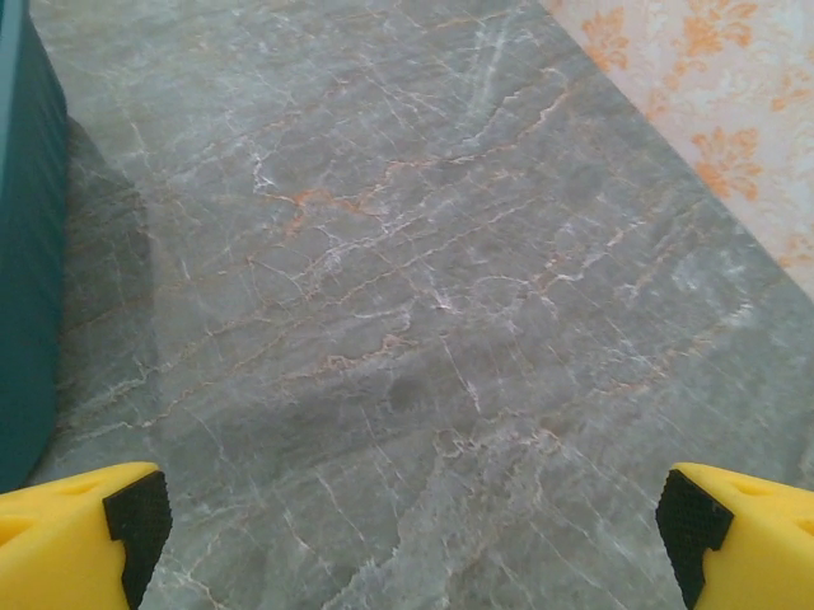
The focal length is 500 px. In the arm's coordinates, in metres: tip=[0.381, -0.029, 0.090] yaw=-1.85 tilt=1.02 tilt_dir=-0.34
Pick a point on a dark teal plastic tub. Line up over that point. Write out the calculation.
Dark teal plastic tub: at (32, 101)
Going straight down, the gripper lands at: (392, 539)
Offset right in the image ≈ -0.136 m
Offset up in the image ≈ 0.138 m
Image right, in the arm's axes = (cos(yaw), sin(yaw)) = (cos(-1.85), sin(-1.85)) = (-0.276, -0.961)
Image up, in the arm's axes = (-sin(yaw), cos(yaw)) = (0.961, -0.276)
Move = offset right * image right + offset up * image up = -0.136 * (-0.276, -0.961) + 0.138 * (0.961, -0.276) = (0.170, 0.093) m
New position = tip + move = (0.381, -0.029) + (0.170, 0.093) = (0.551, 0.064) m
Distance to move = sqrt(0.170^2 + 0.093^2) = 0.194 m
Lined up before moving (within 0.02 m)? 0.194 >= 0.02, so no
